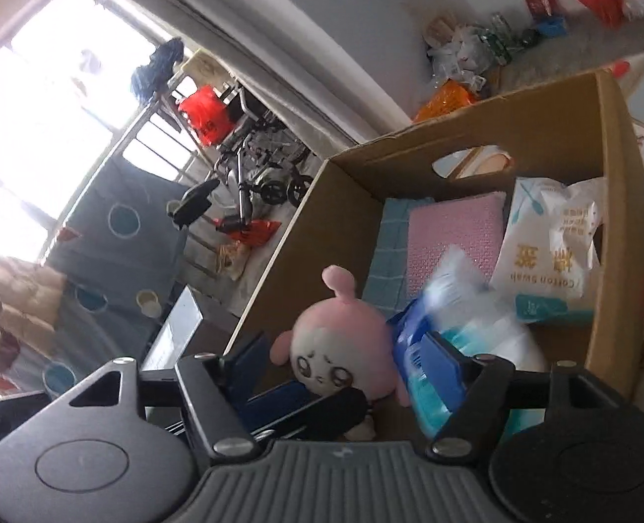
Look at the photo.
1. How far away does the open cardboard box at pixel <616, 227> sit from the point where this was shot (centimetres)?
~12.6 centimetres
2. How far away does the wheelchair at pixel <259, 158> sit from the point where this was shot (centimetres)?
~224.4 centimetres
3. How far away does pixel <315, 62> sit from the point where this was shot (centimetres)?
~139.5 centimetres
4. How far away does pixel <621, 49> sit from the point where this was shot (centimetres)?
~82.8 centimetres
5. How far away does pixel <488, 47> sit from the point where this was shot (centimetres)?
~134.0 centimetres
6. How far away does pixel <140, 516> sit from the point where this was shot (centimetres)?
~3.9 centimetres
